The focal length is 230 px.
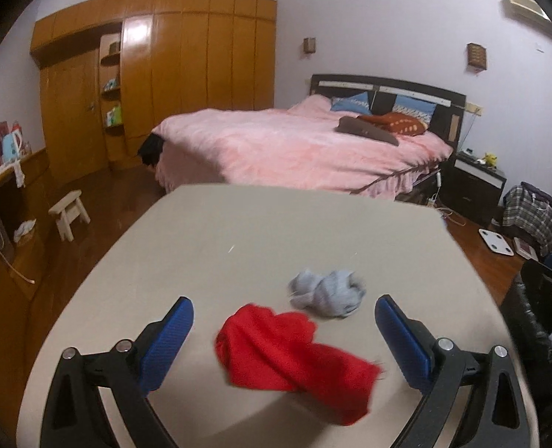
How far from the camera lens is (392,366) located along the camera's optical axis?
15.0 centimetres

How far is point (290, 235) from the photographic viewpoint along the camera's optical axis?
0.32m

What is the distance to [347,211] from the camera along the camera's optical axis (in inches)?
15.01

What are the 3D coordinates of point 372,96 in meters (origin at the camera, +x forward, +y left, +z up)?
(1.977, -1.003, 1.369)

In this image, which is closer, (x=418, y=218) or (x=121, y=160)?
(x=418, y=218)

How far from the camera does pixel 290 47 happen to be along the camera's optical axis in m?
2.59

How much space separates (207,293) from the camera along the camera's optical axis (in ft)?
0.75

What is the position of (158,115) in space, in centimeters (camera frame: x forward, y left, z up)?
(234.6, 149.3, 137.5)

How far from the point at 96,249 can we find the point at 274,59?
3477 mm

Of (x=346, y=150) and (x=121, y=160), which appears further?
(x=121, y=160)

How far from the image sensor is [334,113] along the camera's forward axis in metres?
1.94

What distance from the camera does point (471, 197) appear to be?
1290 millimetres

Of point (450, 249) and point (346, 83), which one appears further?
point (346, 83)

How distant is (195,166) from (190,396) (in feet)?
2.70

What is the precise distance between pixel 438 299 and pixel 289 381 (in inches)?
7.94

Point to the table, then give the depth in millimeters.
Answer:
(247, 239), 310 millimeters

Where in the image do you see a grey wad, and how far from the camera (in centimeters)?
[327, 293], 19.1 centimeters

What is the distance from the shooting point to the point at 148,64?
190.4 cm

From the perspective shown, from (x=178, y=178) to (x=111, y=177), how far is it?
188.8 centimetres
